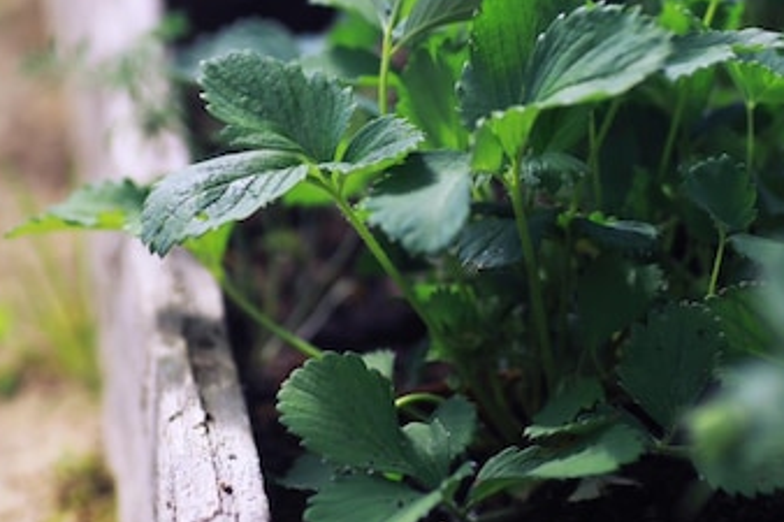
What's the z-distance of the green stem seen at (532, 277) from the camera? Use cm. 84 cm
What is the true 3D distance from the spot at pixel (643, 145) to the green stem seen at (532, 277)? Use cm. 9 cm
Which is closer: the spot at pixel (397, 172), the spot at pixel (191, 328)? The spot at pixel (397, 172)
